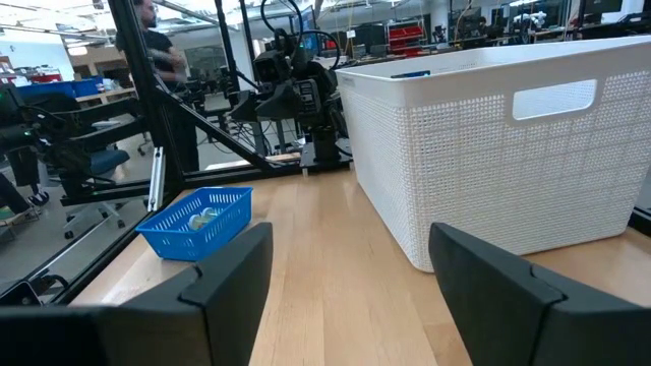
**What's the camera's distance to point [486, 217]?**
It's about 36.3 centimetres away.

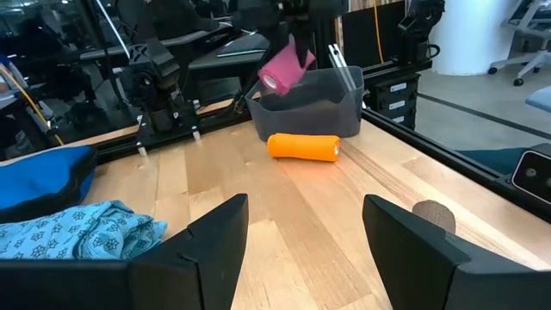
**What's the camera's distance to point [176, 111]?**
It's about 57.5 centimetres away.

